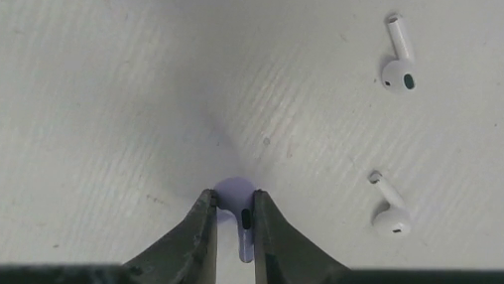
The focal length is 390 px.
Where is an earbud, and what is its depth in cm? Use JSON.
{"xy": [392, 223], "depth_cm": 18.0}
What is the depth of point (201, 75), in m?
0.16
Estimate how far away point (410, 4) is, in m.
0.16
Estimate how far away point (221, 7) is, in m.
0.15
